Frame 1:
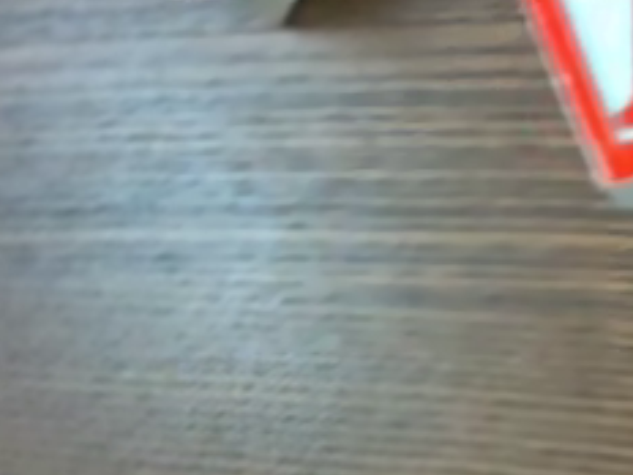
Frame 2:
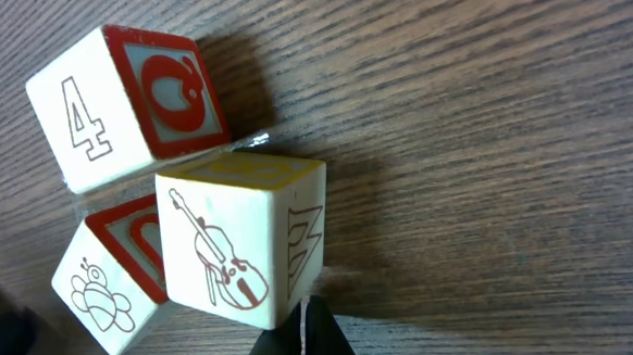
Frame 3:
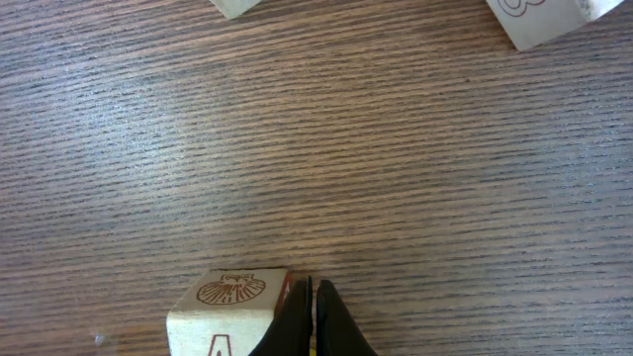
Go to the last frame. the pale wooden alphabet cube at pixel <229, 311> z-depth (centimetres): 9
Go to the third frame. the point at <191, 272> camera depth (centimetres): 12
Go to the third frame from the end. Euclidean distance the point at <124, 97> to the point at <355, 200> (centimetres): 4
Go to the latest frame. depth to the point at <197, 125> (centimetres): 11
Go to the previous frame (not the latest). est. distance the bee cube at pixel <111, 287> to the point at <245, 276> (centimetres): 4
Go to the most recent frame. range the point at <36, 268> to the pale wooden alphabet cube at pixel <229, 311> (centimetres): 9
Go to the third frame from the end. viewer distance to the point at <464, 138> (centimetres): 13
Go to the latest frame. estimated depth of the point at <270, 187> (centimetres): 11
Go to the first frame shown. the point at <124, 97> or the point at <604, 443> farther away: point at <124, 97>
